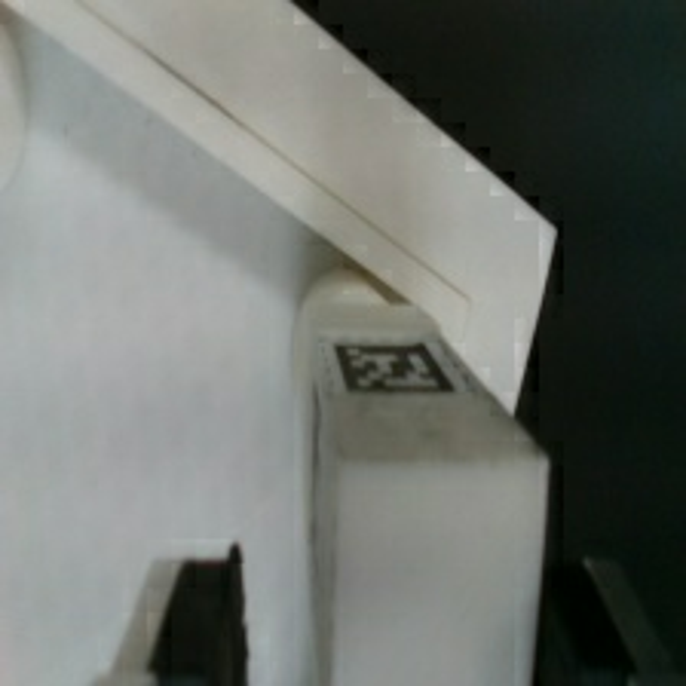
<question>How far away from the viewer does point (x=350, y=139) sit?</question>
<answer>Point (x=350, y=139) has a depth from the camera of 12.7 centimeters.</answer>
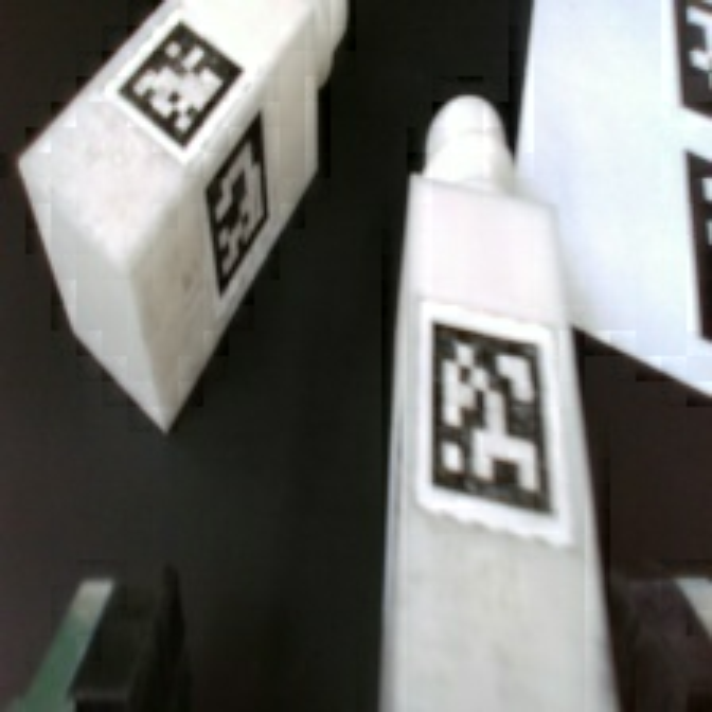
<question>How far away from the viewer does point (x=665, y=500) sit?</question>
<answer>Point (x=665, y=500) has a depth from the camera of 11.4 centimeters.</answer>
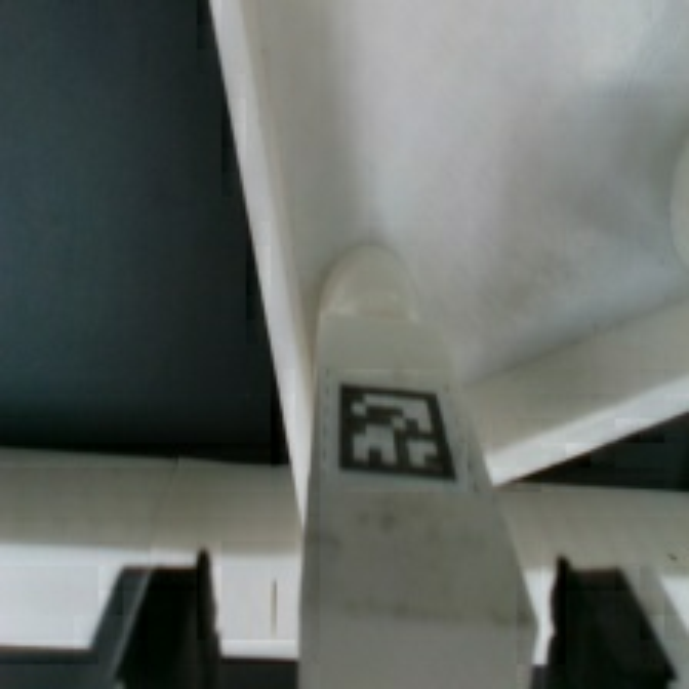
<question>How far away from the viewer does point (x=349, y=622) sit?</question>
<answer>Point (x=349, y=622) has a depth from the camera of 6.3 centimeters.</answer>
